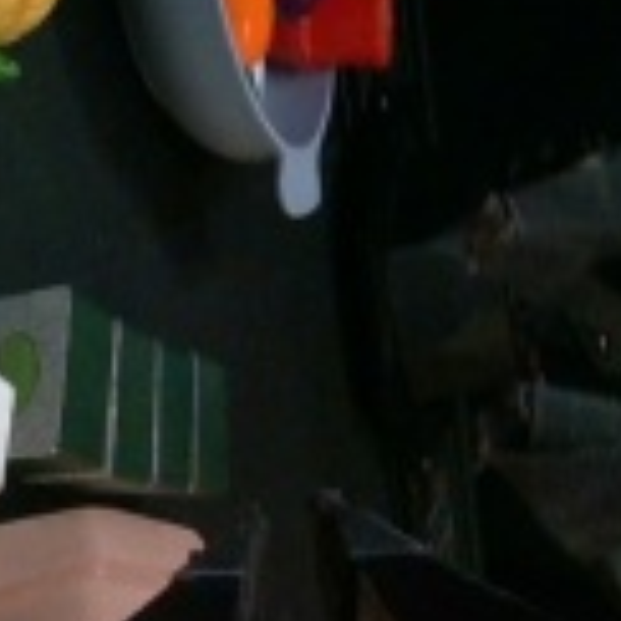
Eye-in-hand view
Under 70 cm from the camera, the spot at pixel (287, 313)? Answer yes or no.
Yes.
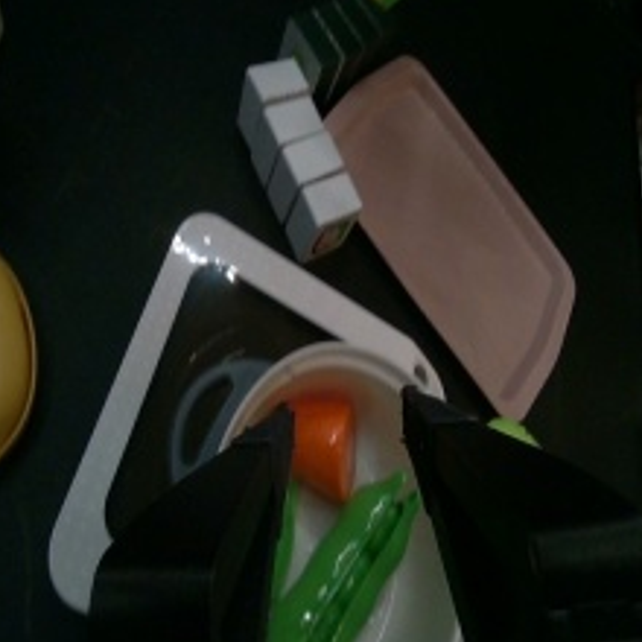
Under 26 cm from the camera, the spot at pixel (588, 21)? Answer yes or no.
No.
